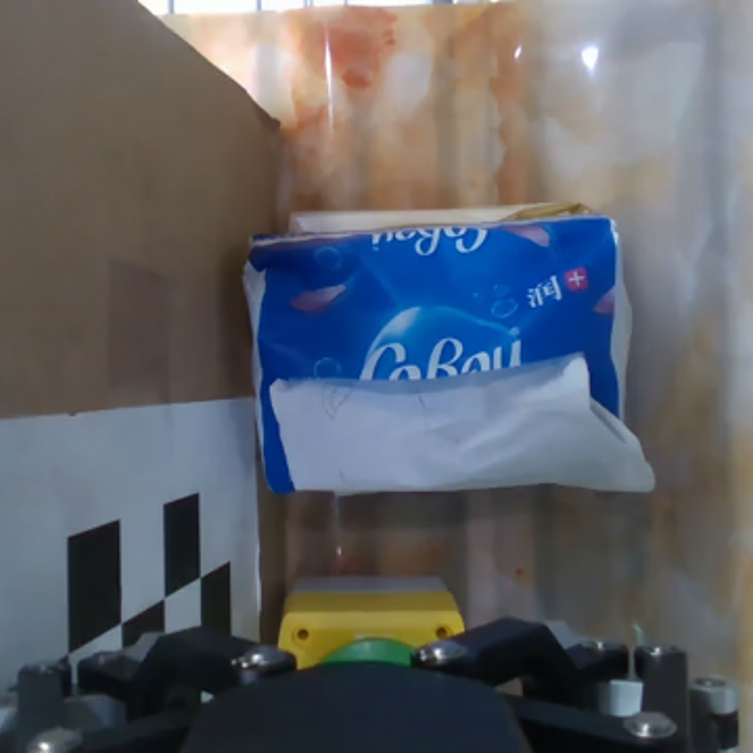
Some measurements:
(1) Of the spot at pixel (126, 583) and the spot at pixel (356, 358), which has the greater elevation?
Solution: the spot at pixel (126, 583)
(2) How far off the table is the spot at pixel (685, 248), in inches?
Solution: about 0.0 in
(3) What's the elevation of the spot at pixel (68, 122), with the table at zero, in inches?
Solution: about 7.2 in
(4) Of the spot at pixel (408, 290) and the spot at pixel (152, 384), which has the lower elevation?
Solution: the spot at pixel (408, 290)
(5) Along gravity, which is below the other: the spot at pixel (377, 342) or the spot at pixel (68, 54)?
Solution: the spot at pixel (377, 342)
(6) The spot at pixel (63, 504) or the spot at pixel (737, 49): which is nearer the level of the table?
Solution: the spot at pixel (737, 49)
